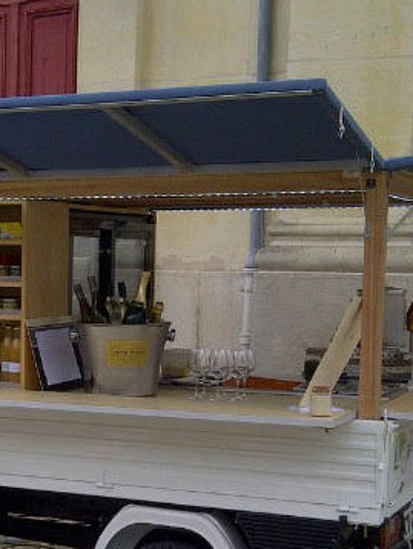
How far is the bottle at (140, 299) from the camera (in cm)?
589.5
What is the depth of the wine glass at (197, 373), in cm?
577.7
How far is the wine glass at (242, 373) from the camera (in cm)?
575.6
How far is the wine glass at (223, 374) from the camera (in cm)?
571.9
